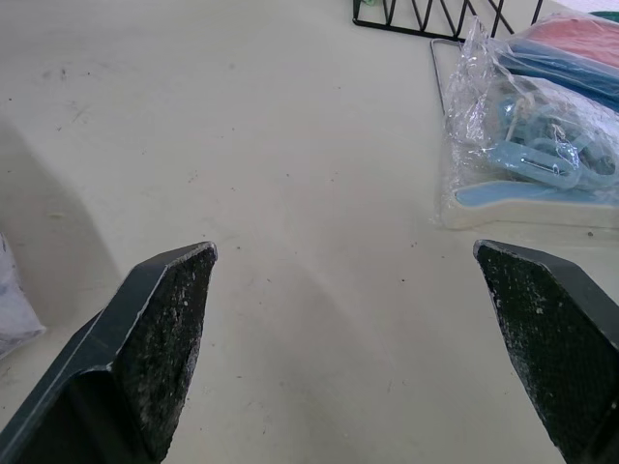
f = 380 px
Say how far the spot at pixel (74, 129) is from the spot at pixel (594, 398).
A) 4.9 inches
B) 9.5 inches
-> B
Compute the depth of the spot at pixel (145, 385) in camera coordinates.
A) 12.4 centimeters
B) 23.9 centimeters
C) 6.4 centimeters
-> C
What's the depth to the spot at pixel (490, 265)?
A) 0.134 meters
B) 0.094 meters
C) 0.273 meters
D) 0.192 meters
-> B
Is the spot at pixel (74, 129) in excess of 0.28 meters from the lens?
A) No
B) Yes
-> A
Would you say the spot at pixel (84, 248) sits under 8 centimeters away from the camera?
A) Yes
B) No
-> B
